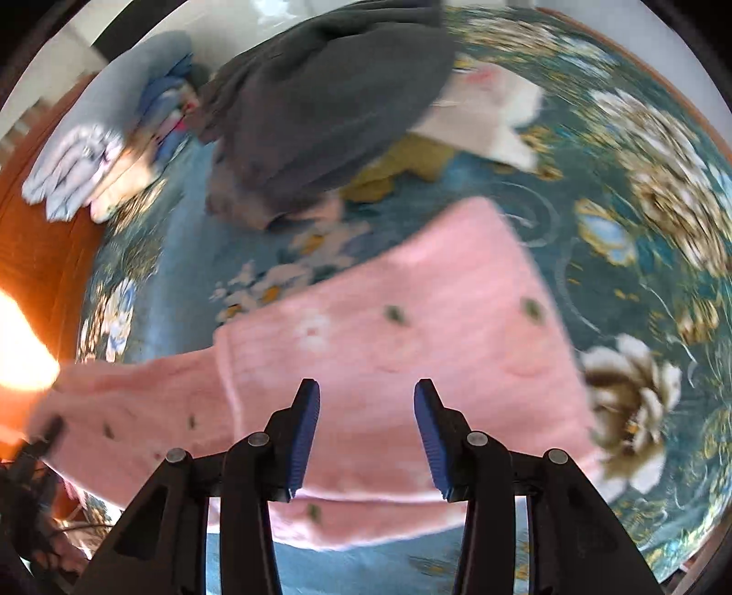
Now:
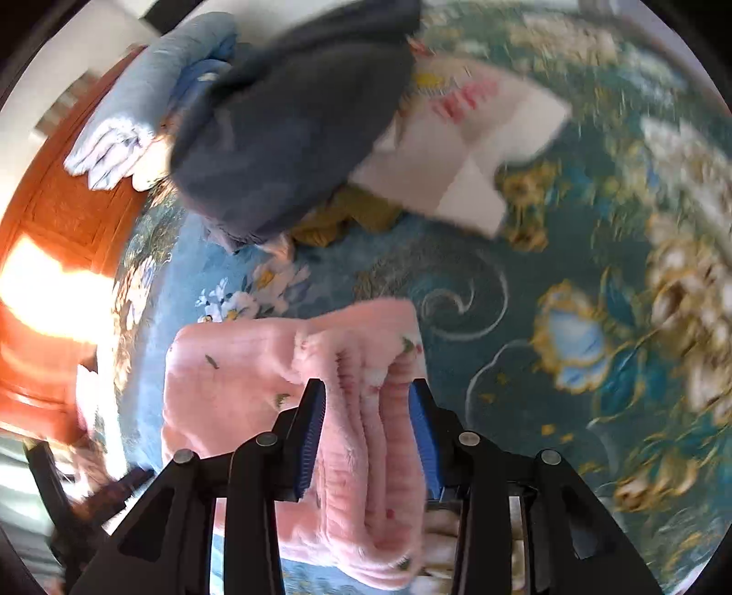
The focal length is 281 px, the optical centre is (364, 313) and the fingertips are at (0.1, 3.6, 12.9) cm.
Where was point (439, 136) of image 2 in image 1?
[476, 100]
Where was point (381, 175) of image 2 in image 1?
[441, 125]
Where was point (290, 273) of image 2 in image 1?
[344, 231]
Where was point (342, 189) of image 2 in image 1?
[401, 140]
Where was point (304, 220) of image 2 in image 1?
[365, 171]
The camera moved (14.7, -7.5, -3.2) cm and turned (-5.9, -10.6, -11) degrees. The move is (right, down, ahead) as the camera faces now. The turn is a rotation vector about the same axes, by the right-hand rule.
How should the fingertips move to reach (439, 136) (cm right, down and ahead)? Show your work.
Match in image 1: (476, 100)
Lens distortion: too large to triangulate
Estimated depth ≈ 21.1 cm
Right of the camera ≈ 6.8 cm
Down from the camera ≈ -16.1 cm
Offset = (right, down, depth) − fingertips = (6.8, -16.1, 21.1) − (0.1, 3.6, 12.9) = (6.7, -19.7, 8.2) cm
Is that point where the fingertips would close? no
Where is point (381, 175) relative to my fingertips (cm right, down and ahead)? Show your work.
Match in image 1: (441, 125)
Lens distortion: too large to triangulate
Estimated depth ≈ 22.1 cm
Right of the camera ≈ 1.5 cm
Down from the camera ≈ -11.8 cm
Offset = (right, down, depth) − fingertips = (1.5, -11.8, 22.1) − (0.1, 3.6, 12.9) = (1.4, -15.4, 9.2) cm
Is that point where the fingertips would close? no
